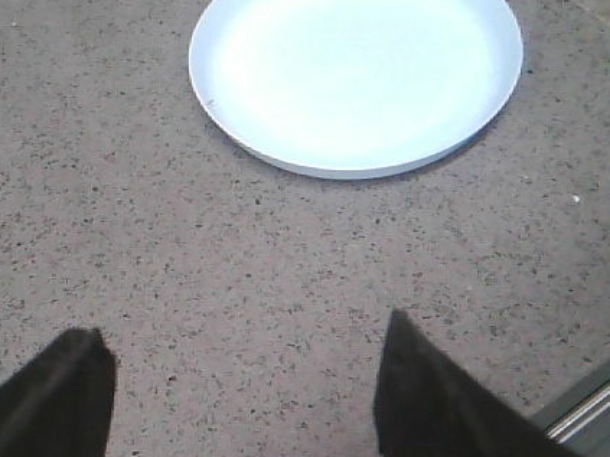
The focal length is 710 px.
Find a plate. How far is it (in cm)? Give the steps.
Position in the image: (358, 56)
Edges: (188, 61), (522, 61)
Apparent span = 522 - 188 = 334 px
Real span: about 18.2 cm
Depth = focal length * real span / apparent span = 710 * 18.2 / 334 = 38.7 cm
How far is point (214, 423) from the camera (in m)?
0.30
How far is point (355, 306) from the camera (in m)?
0.32
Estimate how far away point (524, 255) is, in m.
0.33
